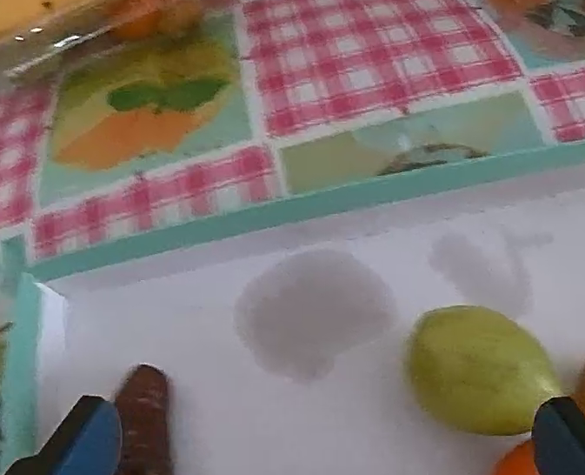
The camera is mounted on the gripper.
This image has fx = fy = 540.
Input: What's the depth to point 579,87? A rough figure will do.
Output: 22 cm
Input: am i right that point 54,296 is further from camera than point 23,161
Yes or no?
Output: no
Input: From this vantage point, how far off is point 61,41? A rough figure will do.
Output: 26 cm
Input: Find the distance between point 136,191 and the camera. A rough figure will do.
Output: 24 cm
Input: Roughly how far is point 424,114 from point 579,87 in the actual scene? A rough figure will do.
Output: 8 cm
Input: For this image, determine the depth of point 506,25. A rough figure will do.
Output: 25 cm
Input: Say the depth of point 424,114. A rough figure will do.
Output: 23 cm
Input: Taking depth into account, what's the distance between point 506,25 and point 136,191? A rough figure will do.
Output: 20 cm
